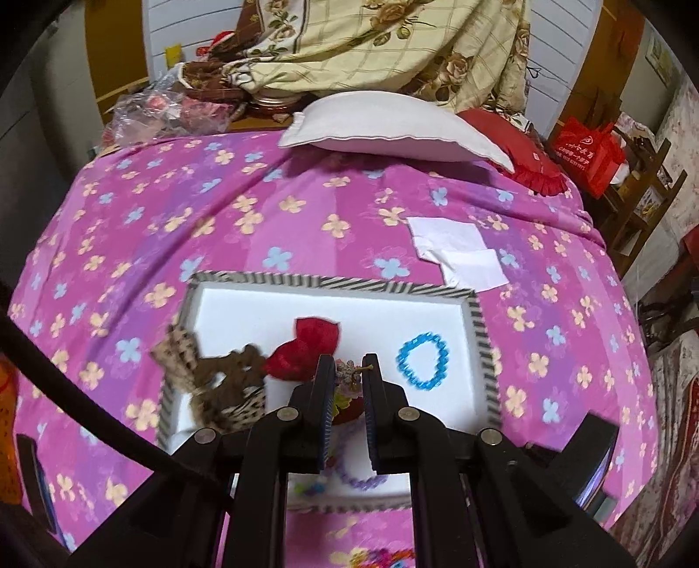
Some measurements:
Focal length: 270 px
The nearer to the camera, of the surface at [365, 289] and the surface at [367, 518], is the surface at [367, 518].
The distance from the camera to the surface at [347, 384] is 12.3 cm.
In the real scene, the surface at [360, 207] and the surface at [367, 518] are separated by 40.7 cm, point to point.
